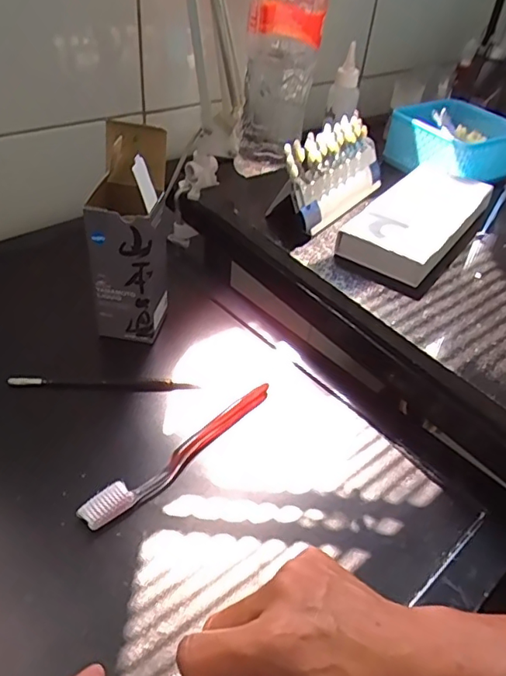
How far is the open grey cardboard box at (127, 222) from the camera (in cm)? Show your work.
Edge pixels: (126, 122), (126, 340)
True size across the view ≈ 19.7 cm
Apparent size = 340 - 122 = 218 px
Focal length ≈ 530 px
Distance = focal length · true size / apparent size = 530 · 19.7 / 218 = 47.9 cm
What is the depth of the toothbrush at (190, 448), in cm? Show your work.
Edge pixels: (79, 518), (268, 392)
True size across the view ≈ 18.3 cm
Apparent size = √((268 - 79)² + (518 - 392)²) = 227 px
Distance = focal length · true size / apparent size = 530 · 18.3 / 227 = 42.7 cm
